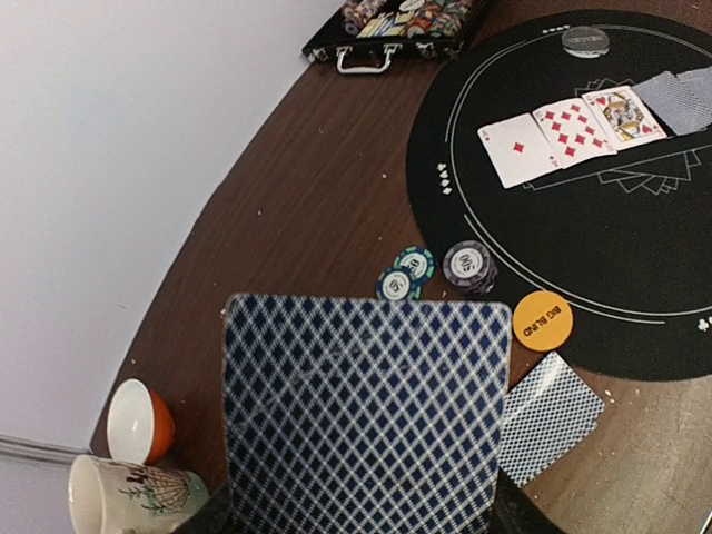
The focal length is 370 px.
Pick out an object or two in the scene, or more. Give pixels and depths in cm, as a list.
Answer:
- cream mug (124, 494): 25.0 cm
- orange bowl (139, 421): 40.3 cm
- orange disc (544, 320): 26.9 cm
- face-down card (547, 417): 24.3 cm

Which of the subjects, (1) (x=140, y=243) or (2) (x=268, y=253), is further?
(1) (x=140, y=243)

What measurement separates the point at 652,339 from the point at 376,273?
0.253 meters

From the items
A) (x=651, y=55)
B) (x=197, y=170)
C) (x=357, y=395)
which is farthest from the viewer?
(x=197, y=170)

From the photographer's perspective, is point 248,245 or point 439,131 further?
point 248,245

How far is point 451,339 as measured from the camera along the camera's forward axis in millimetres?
66

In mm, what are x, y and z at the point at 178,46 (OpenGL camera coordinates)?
(-271, 333, -421)

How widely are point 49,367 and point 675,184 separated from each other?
0.825m

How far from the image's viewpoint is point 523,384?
0.256m

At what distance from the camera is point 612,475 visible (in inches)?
8.04

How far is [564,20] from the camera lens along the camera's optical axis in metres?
0.377

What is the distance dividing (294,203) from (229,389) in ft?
1.349

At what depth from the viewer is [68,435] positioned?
47.2 cm

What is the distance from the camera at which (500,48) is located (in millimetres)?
403

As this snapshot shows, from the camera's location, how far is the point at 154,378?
1.501 ft

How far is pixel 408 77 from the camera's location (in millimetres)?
457

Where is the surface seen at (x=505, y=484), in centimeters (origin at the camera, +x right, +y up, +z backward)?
(3.1, -4.5, -7.0)

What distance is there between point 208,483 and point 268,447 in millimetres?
383
